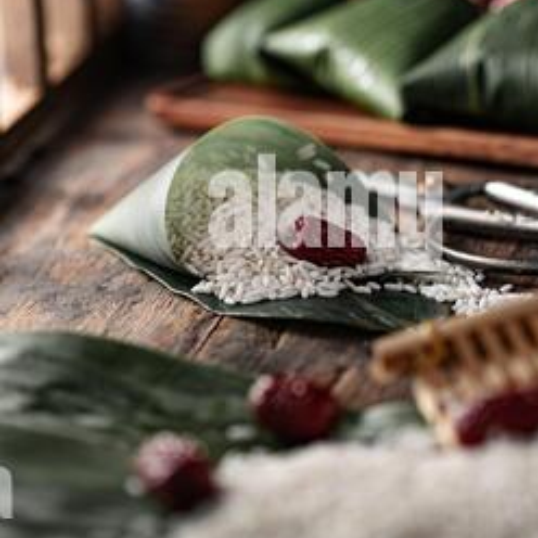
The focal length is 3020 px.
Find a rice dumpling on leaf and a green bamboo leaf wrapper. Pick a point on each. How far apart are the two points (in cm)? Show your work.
Rice dumpling on leaf: at (270, 235), depth ≈ 107.4 cm
Green bamboo leaf wrapper: at (191, 209), depth ≈ 107.7 cm
Gap across the image ≈ 2.9 cm
Depth gap = 107.7 − 107.4 = 0.3 cm
Total distance = √(gap across the image² + depth gap²) = √(2.9² + 0.3²) = 2.9 cm
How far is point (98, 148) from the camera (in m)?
1.28
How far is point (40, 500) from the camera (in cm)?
90.3
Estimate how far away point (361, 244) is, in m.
1.07
